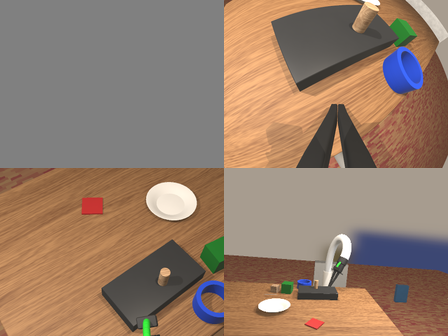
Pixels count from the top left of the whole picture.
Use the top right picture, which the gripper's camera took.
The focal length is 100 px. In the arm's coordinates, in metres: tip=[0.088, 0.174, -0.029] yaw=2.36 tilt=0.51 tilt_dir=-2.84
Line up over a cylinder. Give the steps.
Cylinder: at (365, 17)
Where the gripper would land: (333, 110)
Offset right in the image ≈ 0.027 m
Offset up in the image ≈ 0.127 m
Image right, in the arm's axes = (cos(yaw), sin(yaw)) = (cos(2.36), sin(2.36)) = (-0.710, 0.704)
Image up, in the arm's axes = (-sin(yaw), cos(yaw)) = (-0.704, -0.710)
Move = offset right × image right + offset up × image up = 0.027 × (-0.710, 0.704) + 0.127 × (-0.704, -0.710) = (-0.109, -0.071) m
Goal = tip + move = (0.088, 0.174) + (-0.109, -0.071) = (-0.021, 0.103) m
Distance to move = √((-0.109)² + (-0.071)²) = 0.130 m
Lined up already (within 0.02 m)? 0.130 ≥ 0.02, so no
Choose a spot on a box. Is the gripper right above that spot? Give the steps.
Box: at (327, 41)
Where the gripper would land: (333, 110)
Offset right in the image ≈ -0.021 m
Offset up in the image ≈ 0.092 m
Image right, in the arm's axes = (cos(yaw), sin(yaw)) = (cos(2.36), sin(2.36)) = (-0.710, 0.704)
Image up, in the arm's axes = (-sin(yaw), cos(yaw)) = (-0.704, -0.710)
Move = offset right × image right + offset up × image up = -0.021 × (-0.710, 0.704) + 0.092 × (-0.704, -0.710) = (-0.050, -0.080) m
Goal = tip + move = (0.088, 0.174) + (-0.050, -0.080) = (0.038, 0.094) m
Distance to move = √((-0.050)² + (-0.080)²) = 0.094 m
Lined up (within 0.02 m)? 0.094 ≥ 0.02, so no
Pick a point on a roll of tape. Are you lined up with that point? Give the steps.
Roll of tape: at (398, 73)
Where the gripper would land: (333, 110)
Offset right in the image ≈ 0.112 m
Offset up in the image ≈ 0.062 m
Image right, in the arm's axes = (cos(yaw), sin(yaw)) = (cos(2.36), sin(2.36)) = (-0.710, 0.704)
Image up, in the arm's axes = (-sin(yaw), cos(yaw)) = (-0.704, -0.710)
Move = offset right × image right + offset up × image up = 0.112 × (-0.710, 0.704) + 0.062 × (-0.704, -0.710) = (-0.123, 0.035) m
Goal = tip + move = (0.088, 0.174) + (-0.123, 0.035) = (-0.035, 0.209) m
Distance to move = √((-0.123)² + 0.035²) = 0.128 m
Lined up (within 0.02 m)? 0.128 ≥ 0.02, so no
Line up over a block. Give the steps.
Block: at (402, 32)
Where the gripper would land: (333, 110)
Offset right in the image ≈ 0.178 m
Offset up in the image ≈ 0.190 m
Image right, in the arm's axes = (cos(yaw), sin(yaw)) = (cos(2.36), sin(2.36)) = (-0.710, 0.704)
Image up, in the arm's axes = (-sin(yaw), cos(yaw)) = (-0.704, -0.710)
Move = offset right × image right + offset up × image up = 0.178 × (-0.710, 0.704) + 0.190 × (-0.704, -0.710) = (-0.260, -0.010) m
Goal = tip + move = (0.088, 0.174) + (-0.260, -0.010) = (-0.172, 0.164) m
Distance to move = √((-0.260)² + (-0.010)²) = 0.260 m
Lined up already (within 0.02 m)? 0.260 ≥ 0.02, so no
